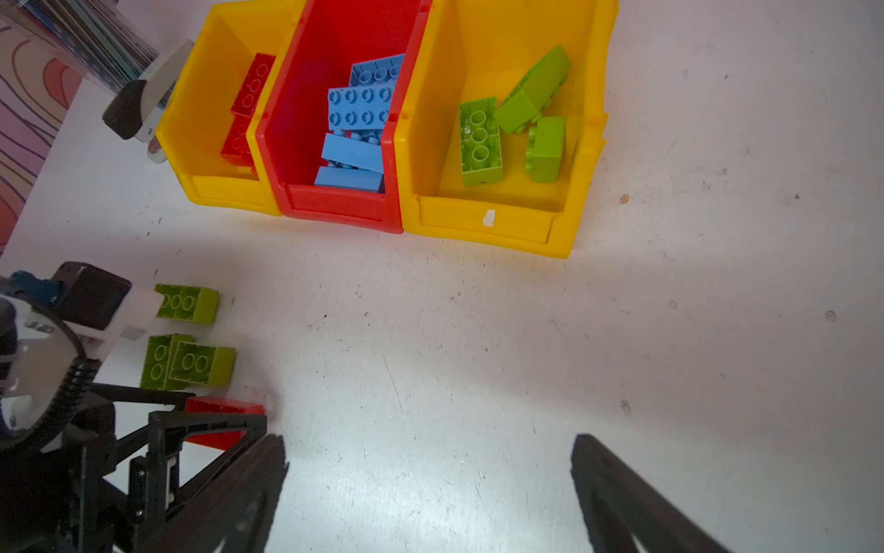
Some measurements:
What's the green brick at <529, 98>'s width, in millimeters?

26mm or so.

What is the maximum extent of the green brick at <529, 98>, in millimeters?

73mm.

Distance of the yellow bin at <486, 39> from the lens, in millimeters?

The depth is 258mm.

Looking at this photo, what's the depth of the green brick at <529, 98>, in millimeters?

The camera is 217mm from the green brick at <529, 98>.

the depth at the blue lego at <351, 152>, in millimeters?

About 250mm.

